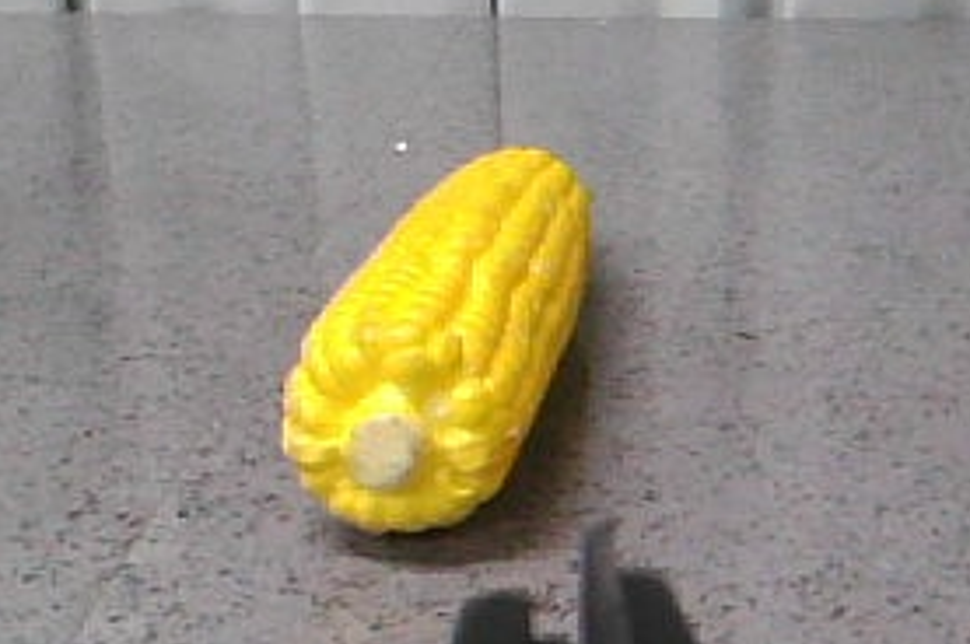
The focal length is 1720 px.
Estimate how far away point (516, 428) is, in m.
0.331
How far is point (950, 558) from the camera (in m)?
0.334
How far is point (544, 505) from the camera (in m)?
0.357
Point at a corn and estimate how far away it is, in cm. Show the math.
Location: (428, 358)
Edges: (340, 288), (547, 382)
Size in pixels = √((547 − 340)² + (382 − 288)²) = 227 px
True size ≈ 4.6 cm
Distance from the camera = focal length × true size ÷ size in pixels = 1720 × 4.6 ÷ 227 = 34.9 cm
